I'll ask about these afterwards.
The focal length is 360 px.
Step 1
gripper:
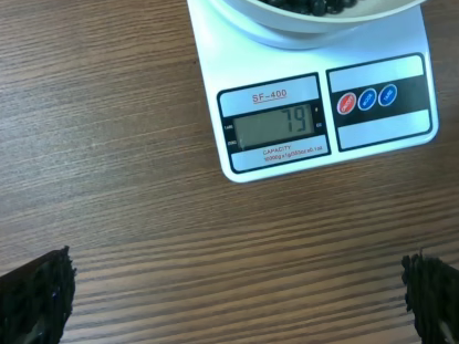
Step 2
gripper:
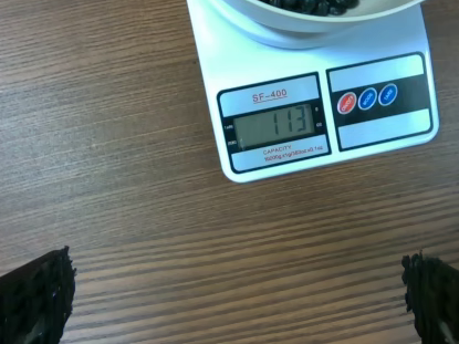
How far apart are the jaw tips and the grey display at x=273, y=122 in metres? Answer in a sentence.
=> I'd put it at 0.149 m.
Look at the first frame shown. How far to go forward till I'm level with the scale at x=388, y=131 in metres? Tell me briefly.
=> 0.152 m or so.
